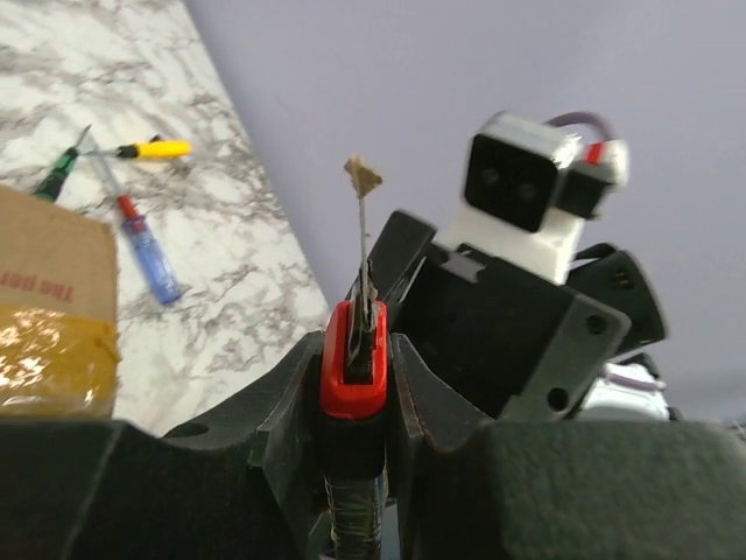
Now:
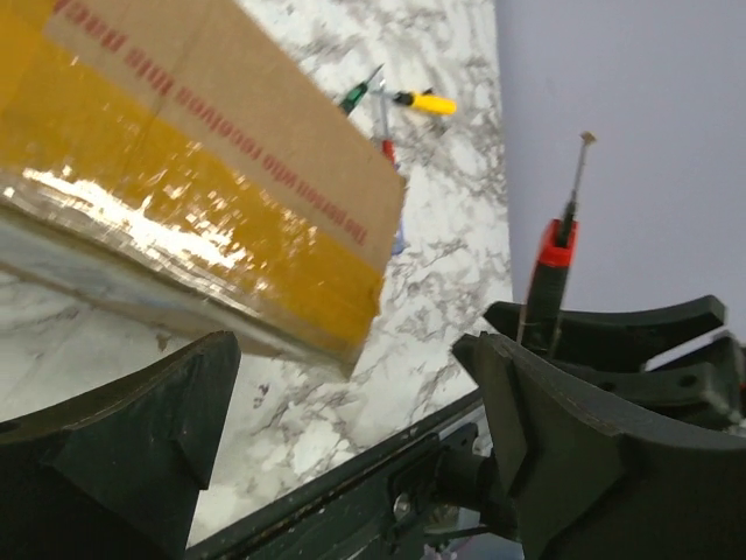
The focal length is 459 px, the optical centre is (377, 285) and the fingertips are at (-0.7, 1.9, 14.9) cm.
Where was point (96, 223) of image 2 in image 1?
out of view
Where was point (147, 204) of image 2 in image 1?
out of view
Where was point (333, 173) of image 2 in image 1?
[6, 243]
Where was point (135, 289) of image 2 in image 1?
out of view
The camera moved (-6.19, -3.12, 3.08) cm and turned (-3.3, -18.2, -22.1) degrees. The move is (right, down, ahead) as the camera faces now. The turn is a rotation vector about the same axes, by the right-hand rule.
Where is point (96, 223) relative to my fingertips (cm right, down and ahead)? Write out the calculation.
In image 1: out of view, so can't triangulate
Depth by eye ≈ 14.5 cm
Right of the camera = (x − centre x) × depth ÷ focal length = (96 − 377) × 14.5 ÷ 459 = -8.9 cm
Down from the camera = (y − centre y) × depth ÷ focal length = (223 − 285) × 14.5 ÷ 459 = -2.0 cm
From the fingertips = (right, down, depth) − fingertips = (-8.9, -2.0, 14.5) − (-0.7, 1.9, 14.9) = (-8.2, -3.9, -0.4) cm
Is that point where the fingertips would close? no
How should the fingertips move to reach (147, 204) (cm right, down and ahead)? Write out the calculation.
In image 1: out of view, so can't triangulate
Depth by eye ≈ 15.8 cm
Right of the camera = (x − centre x) × depth ÷ focal length = (147 − 377) × 15.8 ÷ 459 = -7.9 cm
Down from the camera = (y − centre y) × depth ÷ focal length = (204 − 285) × 15.8 ÷ 459 = -2.8 cm
From the fingertips = (right, down, depth) − fingertips = (-7.9, -2.8, 15.8) − (-0.7, 1.9, 14.9) = (-7.2, -4.7, 0.9) cm
Is that point where the fingertips would close? no
